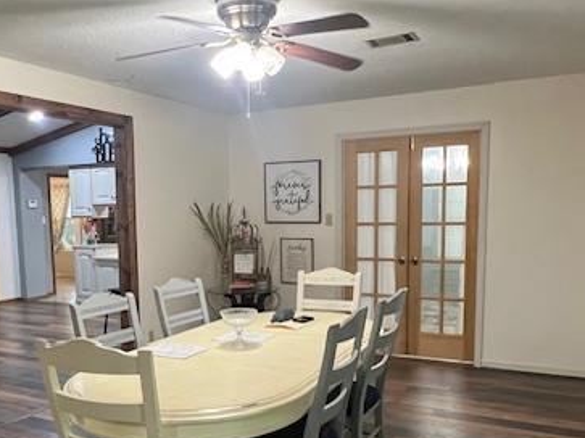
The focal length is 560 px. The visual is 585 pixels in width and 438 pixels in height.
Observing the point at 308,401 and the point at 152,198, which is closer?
the point at 308,401

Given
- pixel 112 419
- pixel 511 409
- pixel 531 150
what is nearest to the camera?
pixel 112 419

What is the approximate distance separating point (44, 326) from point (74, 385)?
496cm

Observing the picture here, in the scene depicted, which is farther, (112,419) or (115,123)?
(115,123)

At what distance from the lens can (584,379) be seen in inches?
176

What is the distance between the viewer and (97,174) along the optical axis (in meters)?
7.83

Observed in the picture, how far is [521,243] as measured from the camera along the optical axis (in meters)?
4.69

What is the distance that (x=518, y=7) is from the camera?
117 inches

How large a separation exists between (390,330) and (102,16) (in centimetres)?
212

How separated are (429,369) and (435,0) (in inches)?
119

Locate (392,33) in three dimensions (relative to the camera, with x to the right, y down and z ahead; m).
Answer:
(0.55, -1.02, 3.32)

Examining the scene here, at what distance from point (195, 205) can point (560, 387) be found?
3.38 meters

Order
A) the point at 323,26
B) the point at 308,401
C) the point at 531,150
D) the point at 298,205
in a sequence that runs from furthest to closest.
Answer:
the point at 298,205 → the point at 531,150 → the point at 323,26 → the point at 308,401

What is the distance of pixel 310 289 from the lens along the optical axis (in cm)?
561

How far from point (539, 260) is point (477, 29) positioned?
2139mm

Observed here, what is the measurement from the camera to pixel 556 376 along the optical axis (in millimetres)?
4552

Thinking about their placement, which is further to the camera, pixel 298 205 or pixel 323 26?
pixel 298 205

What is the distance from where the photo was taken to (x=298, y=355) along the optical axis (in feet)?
7.98

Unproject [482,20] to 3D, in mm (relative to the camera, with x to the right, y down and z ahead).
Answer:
(974, -1016, 3126)

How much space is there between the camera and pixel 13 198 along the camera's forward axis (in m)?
8.36

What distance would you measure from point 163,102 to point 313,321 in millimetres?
2628

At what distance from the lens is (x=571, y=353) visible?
454 centimetres

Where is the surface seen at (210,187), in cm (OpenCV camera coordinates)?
(-81, -29, 548)
